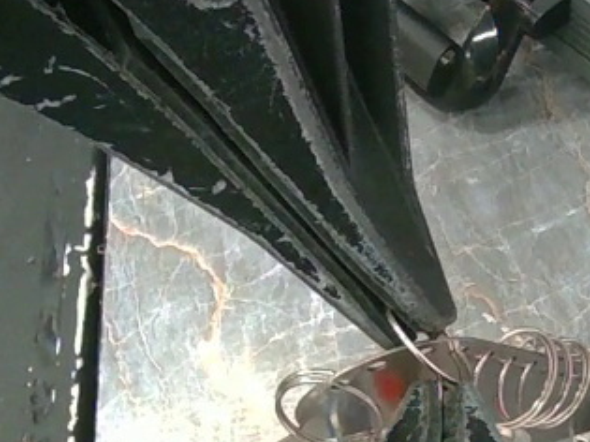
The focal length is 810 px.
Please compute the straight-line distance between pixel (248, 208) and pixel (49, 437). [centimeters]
About 22.4 centimeters.
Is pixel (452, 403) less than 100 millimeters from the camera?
Nope.
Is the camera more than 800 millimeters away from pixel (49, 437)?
Nope.
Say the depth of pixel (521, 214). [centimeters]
Maybe 31.6 centimeters.
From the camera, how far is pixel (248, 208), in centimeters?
Around 13.4 centimeters.
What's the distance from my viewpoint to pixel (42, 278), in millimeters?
It's 356 millimeters away.
